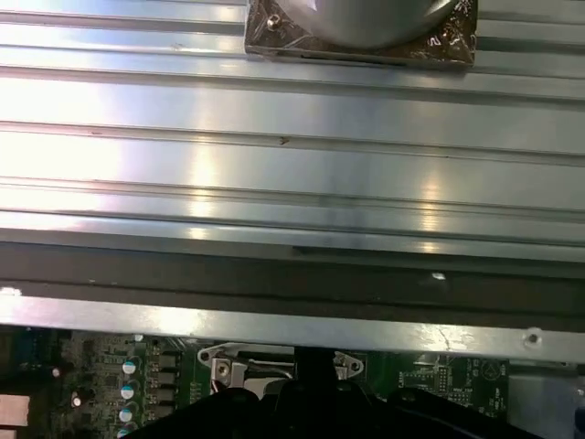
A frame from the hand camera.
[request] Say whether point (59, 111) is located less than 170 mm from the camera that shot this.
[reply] nope
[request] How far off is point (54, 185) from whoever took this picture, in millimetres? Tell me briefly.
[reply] I'd estimate 264 mm.
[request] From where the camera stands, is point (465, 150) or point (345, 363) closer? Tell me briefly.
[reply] It looks like point (345, 363) is nearer.
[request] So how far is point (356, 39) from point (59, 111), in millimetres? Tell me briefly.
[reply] Somewhere around 217 mm.
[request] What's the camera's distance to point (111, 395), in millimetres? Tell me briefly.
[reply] Estimated at 226 mm.
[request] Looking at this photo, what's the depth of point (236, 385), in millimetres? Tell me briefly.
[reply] Its depth is about 217 mm.
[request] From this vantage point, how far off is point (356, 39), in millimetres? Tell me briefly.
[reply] 243 mm from the camera.
